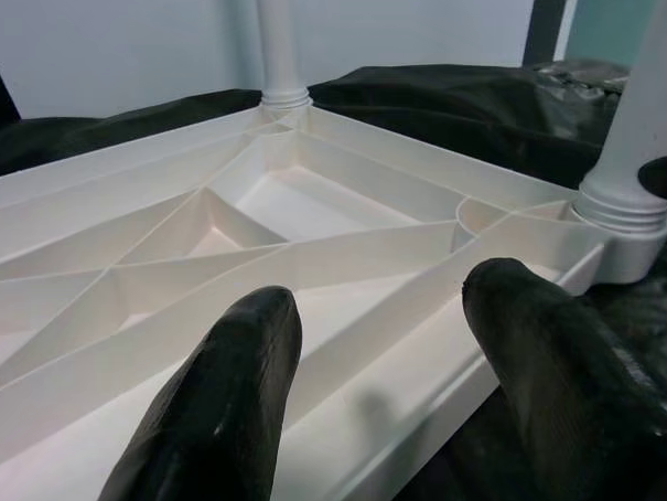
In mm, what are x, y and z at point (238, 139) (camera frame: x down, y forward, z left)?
(-97, 396, 82)

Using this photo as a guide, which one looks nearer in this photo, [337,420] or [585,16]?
[337,420]

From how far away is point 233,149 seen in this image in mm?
394

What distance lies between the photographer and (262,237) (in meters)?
0.286

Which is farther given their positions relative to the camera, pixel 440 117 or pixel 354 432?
pixel 440 117

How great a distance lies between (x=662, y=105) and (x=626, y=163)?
0.030m

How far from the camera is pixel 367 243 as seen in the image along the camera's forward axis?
246 millimetres

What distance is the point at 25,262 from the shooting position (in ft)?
0.824

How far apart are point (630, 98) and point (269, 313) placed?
223 millimetres

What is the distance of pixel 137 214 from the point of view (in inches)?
11.20

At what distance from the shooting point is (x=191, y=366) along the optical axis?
68mm

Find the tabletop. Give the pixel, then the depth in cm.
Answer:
(428, 423), 14.9 cm

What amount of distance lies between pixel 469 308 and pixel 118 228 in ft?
0.789

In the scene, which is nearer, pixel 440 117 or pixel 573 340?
pixel 573 340

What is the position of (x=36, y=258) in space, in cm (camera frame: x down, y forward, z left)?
(0.5, 25.4, 16.5)

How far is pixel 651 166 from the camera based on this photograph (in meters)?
0.213

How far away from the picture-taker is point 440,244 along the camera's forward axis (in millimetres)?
255

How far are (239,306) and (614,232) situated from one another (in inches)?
8.65
